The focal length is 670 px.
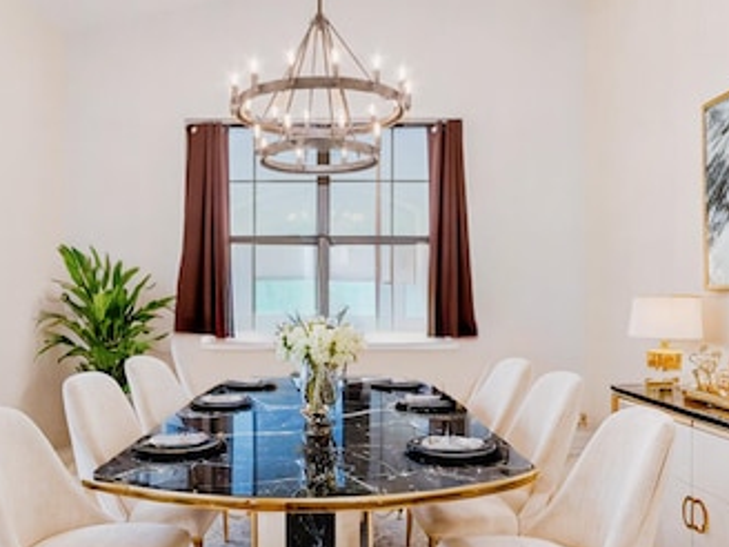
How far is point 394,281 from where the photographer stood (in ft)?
17.0

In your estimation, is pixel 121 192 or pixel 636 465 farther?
pixel 121 192

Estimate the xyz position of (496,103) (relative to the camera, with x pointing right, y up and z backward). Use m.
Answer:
(0.97, 1.26, -5.10)

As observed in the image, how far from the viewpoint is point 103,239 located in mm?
4934

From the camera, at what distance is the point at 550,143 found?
16.7 ft

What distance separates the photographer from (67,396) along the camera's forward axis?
2.42 m

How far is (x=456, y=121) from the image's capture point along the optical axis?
198 inches

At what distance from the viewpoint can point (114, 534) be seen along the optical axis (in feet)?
6.72

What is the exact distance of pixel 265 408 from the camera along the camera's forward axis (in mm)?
2896

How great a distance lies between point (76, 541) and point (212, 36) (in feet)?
13.1

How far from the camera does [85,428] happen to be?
7.96 feet

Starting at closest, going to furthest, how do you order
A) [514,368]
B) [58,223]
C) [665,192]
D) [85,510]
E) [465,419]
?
[85,510], [465,419], [514,368], [665,192], [58,223]

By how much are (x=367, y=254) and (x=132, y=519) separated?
3034 mm

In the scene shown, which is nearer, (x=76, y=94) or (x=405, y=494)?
(x=405, y=494)

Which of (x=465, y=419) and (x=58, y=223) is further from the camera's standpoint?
(x=58, y=223)

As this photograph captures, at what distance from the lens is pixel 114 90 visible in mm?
4960

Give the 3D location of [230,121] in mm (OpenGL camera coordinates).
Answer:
(-1009, 1126, -4948)

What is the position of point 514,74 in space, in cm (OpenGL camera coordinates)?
(110, 147, -510)

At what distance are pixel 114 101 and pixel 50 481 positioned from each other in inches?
140

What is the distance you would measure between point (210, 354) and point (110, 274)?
927mm

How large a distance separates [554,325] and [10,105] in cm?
401

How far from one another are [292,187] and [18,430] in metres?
3.38

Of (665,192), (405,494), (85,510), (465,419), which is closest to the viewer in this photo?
(405,494)
